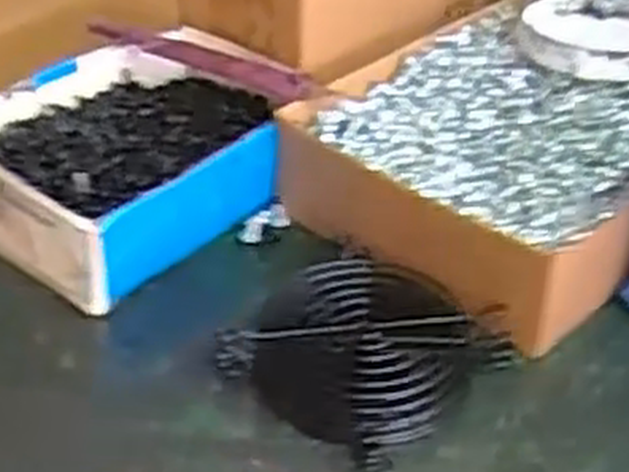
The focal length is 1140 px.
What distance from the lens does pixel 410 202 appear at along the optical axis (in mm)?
498

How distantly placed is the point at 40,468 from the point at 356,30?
308 mm

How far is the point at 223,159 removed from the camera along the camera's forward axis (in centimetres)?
52.2

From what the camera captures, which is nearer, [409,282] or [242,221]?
[409,282]

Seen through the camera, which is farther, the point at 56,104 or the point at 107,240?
the point at 56,104

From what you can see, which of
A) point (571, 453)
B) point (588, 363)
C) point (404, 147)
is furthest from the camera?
point (404, 147)

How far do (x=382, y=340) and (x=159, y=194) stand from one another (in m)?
0.114

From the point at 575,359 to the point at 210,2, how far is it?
0.909 feet

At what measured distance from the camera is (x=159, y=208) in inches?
19.84

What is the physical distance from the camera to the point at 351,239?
52.8cm

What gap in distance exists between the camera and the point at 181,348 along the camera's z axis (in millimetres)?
482

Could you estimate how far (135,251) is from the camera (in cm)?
50.6

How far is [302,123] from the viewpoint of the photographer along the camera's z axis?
54.4cm

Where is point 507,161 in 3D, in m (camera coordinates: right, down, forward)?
(0.095, -0.037, 0.558)

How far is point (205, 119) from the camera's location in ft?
1.892

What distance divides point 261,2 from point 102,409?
9.44 inches

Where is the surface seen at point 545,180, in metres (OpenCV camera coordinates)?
(0.111, -0.027, 0.544)

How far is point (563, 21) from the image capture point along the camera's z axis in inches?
24.90

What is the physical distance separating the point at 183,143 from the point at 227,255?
6.0cm

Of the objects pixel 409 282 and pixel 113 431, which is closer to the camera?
pixel 113 431

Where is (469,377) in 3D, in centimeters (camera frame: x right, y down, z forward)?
(6.5, 5.9, 46.9)

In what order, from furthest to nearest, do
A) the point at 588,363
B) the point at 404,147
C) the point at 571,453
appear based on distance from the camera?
the point at 404,147 > the point at 588,363 > the point at 571,453

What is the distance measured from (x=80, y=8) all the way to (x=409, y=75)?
50.1 cm
